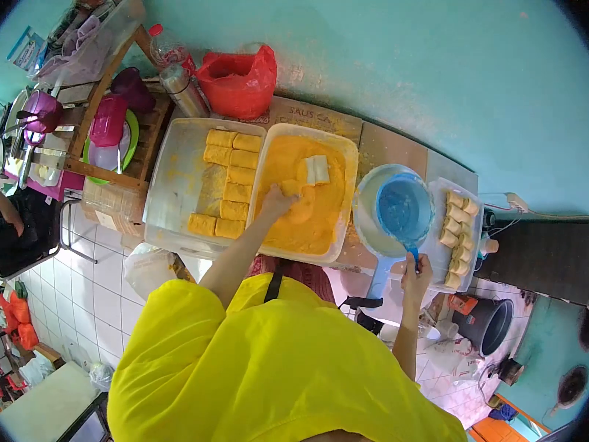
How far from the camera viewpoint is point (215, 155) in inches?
22.40

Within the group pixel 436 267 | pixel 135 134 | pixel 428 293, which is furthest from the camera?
pixel 428 293

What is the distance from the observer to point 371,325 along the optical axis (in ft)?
4.184

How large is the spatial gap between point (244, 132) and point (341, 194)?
31.5 centimetres

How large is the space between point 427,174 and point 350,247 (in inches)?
14.92

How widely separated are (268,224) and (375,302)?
0.348 meters

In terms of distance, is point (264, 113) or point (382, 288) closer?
point (382, 288)

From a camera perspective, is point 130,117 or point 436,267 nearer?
point 130,117

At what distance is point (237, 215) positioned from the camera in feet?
1.893

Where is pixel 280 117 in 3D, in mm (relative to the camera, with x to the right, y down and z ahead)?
(-40, -306, 623)

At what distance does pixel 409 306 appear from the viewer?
382mm

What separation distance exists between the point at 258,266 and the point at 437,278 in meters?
0.644

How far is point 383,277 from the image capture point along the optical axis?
533 millimetres

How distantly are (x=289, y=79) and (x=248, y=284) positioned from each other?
57.6 cm

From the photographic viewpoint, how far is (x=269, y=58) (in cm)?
43.4

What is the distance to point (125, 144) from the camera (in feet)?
1.606

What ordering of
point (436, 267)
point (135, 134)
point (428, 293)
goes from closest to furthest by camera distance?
point (135, 134)
point (436, 267)
point (428, 293)

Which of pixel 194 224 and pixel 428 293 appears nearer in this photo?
pixel 194 224

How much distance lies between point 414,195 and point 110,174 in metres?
0.785

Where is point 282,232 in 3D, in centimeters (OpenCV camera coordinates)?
(-3.0, 2.9, 56.3)

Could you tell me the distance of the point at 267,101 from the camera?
0.546 m

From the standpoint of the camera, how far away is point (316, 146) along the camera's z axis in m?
0.592

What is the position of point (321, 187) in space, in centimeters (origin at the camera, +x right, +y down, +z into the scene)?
(7.2, -8.9, 59.4)
